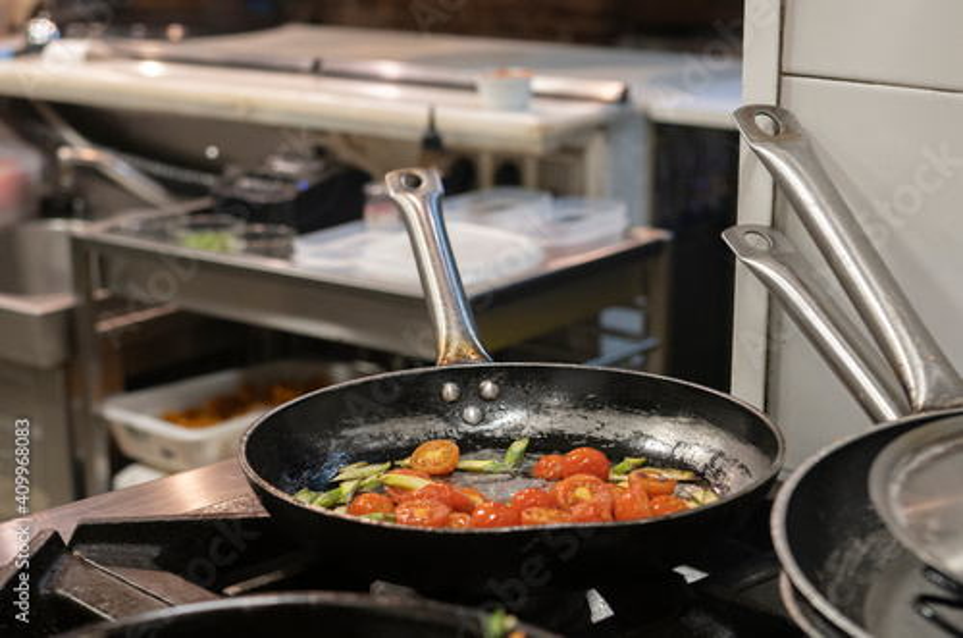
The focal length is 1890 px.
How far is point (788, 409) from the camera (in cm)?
119.3
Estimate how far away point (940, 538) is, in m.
0.943
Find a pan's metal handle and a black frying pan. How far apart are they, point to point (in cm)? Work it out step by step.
Pan's metal handle: at (436, 265), depth ≈ 115.8 cm
Black frying pan: at (495, 425), depth ≈ 117.0 cm
Gap across the image ≈ 10.5 cm
Depth gap = 117.0 − 115.8 = 1.2 cm
Straight-line distance = √(gap across the image² + depth gap²) = √(10.5² + 1.2²) = 10.6 cm
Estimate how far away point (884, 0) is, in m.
1.122
